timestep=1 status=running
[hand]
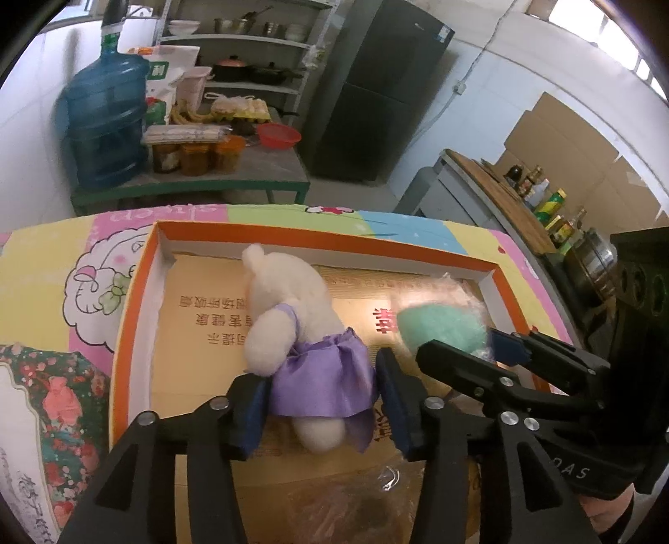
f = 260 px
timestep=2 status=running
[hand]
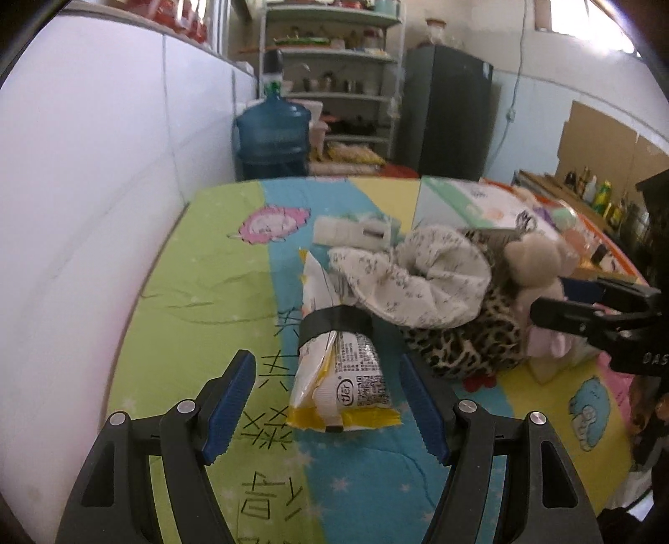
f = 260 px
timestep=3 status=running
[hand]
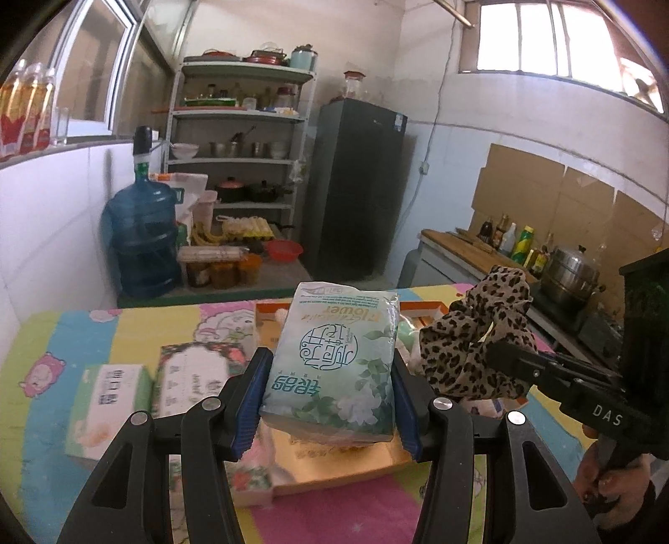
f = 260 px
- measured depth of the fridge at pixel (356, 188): 1.87 meters
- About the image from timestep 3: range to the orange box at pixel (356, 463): 0.19 meters
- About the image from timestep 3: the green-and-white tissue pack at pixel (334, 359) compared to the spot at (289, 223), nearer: the green-and-white tissue pack at pixel (334, 359)
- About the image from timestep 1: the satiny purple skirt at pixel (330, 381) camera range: 0.10 meters
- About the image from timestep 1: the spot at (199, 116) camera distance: 0.82 meters
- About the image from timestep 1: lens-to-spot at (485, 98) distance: 1.09 meters
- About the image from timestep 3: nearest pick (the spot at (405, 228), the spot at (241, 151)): the spot at (241, 151)
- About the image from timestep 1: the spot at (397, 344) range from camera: 0.17 meters
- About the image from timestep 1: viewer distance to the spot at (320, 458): 0.11 meters
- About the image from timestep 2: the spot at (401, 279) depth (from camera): 0.14 meters
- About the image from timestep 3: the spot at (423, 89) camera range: 1.64 meters
